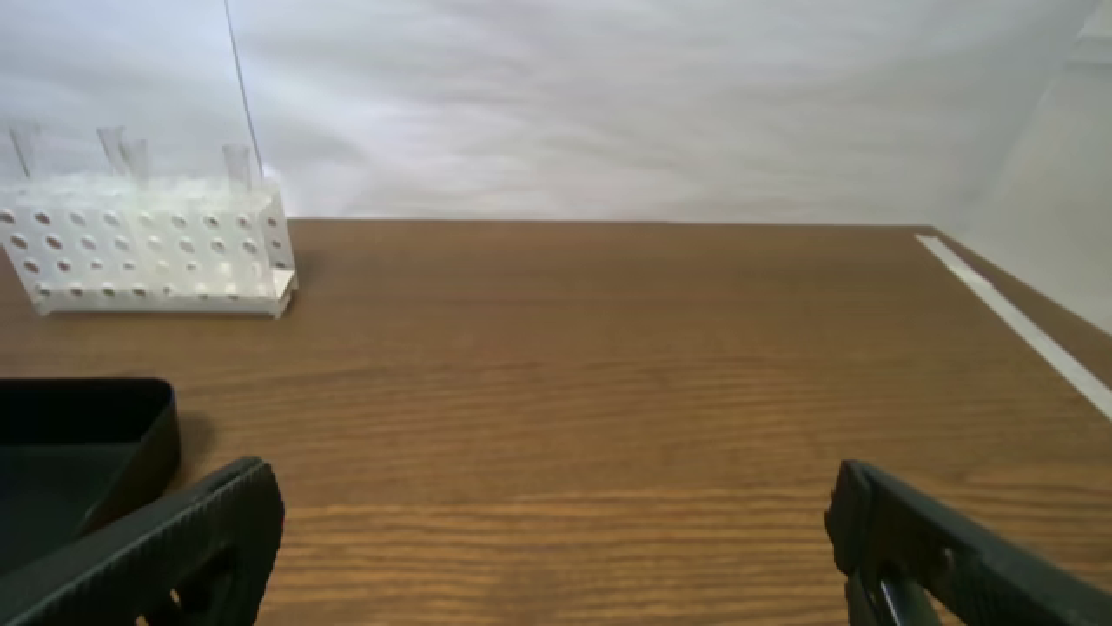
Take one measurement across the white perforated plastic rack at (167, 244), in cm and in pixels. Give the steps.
Actual span: about 9.9 cm
Edges: (148, 180), (148, 311)
Span in pixels = 311 - 180 = 131 px
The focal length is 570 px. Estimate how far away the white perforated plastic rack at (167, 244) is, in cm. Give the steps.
Depth = focal length * actual span / span in pixels = 570 * 9.9 / 131 = 43.1 cm
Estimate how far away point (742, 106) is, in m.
0.598
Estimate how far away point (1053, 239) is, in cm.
59.8
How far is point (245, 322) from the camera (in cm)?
44.0
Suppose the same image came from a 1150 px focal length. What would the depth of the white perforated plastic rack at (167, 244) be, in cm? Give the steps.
Depth = focal length * actual span / span in pixels = 1150 * 9.9 / 131 = 86.9 cm
